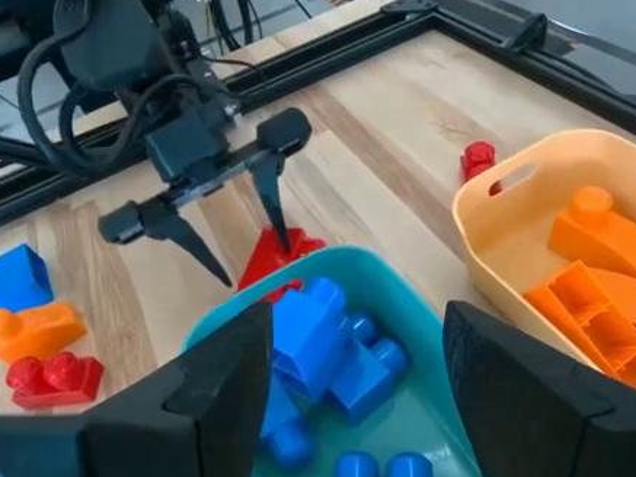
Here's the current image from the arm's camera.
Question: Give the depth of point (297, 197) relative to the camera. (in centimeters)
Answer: 49.1 cm

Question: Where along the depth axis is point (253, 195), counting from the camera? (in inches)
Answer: 20.0 in

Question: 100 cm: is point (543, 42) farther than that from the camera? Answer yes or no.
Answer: no

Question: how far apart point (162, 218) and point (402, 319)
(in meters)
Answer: 0.198 m

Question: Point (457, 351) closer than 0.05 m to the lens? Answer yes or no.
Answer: no

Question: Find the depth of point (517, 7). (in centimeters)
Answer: 232.7 cm

